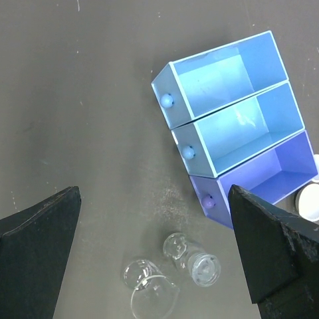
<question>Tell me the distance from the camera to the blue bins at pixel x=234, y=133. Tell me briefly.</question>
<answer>It's 421 millimeters away.</answer>
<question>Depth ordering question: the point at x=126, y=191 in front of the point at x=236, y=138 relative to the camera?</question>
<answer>yes</answer>
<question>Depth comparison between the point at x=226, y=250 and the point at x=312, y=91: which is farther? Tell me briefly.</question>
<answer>That's the point at x=312, y=91.</answer>
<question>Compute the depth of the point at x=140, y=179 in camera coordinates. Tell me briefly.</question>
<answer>About 371 millimeters.</answer>
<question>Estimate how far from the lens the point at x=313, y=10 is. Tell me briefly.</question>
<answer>It's 487 millimeters away.</answer>
